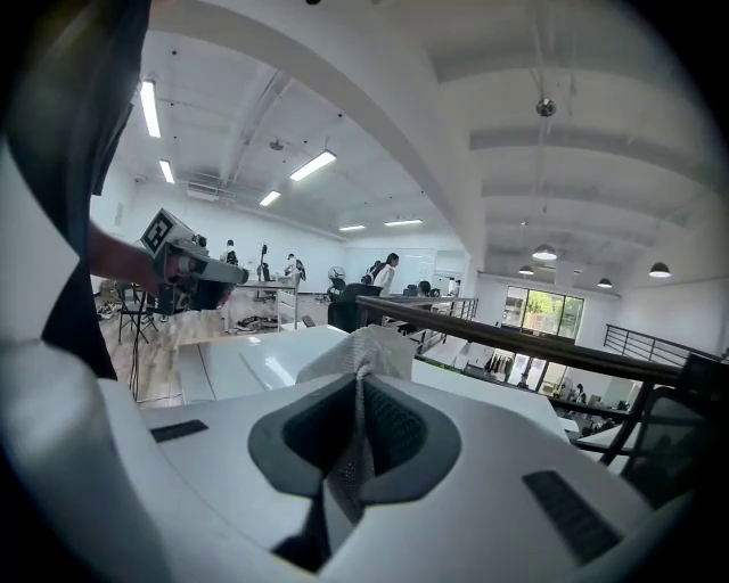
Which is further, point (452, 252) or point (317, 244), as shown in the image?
point (317, 244)

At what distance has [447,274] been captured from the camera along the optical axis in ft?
16.02

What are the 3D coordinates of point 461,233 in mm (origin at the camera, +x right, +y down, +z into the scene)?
(1740, -997, 2737)

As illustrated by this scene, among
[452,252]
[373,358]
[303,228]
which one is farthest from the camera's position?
[303,228]

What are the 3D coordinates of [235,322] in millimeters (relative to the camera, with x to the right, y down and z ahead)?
(-2240, 568, 2607)

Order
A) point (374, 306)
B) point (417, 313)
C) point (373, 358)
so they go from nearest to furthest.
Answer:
point (373, 358)
point (417, 313)
point (374, 306)

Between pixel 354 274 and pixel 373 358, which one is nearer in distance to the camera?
pixel 373 358

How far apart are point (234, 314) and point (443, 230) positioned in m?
6.05

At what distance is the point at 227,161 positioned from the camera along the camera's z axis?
9.322 ft

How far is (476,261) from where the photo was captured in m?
4.75

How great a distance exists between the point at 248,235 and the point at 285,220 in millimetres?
1380

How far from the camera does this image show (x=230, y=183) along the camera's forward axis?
12.985 ft

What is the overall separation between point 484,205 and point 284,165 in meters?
5.13

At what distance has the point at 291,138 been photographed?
8.500ft

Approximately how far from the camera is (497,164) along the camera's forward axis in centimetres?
234.7

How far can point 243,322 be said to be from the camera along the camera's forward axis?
102.82 inches

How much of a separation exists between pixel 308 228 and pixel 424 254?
14.050 feet

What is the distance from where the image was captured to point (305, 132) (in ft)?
8.08

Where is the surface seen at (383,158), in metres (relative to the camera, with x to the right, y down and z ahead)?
(0.426, -2.794, 3.145)

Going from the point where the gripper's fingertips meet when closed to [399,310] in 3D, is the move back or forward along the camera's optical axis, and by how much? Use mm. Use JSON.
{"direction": "forward", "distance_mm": 830}

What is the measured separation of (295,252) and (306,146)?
3.67 meters

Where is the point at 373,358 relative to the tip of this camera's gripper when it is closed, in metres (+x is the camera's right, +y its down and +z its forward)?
(0.014, -0.006, 0.010)

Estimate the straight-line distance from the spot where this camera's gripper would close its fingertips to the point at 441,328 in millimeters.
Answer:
800

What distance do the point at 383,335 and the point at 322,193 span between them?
5863mm

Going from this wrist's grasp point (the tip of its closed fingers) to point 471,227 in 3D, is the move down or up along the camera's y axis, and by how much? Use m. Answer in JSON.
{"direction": "up", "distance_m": 1.307}

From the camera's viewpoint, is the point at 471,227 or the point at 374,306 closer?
the point at 374,306

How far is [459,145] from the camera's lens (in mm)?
2123
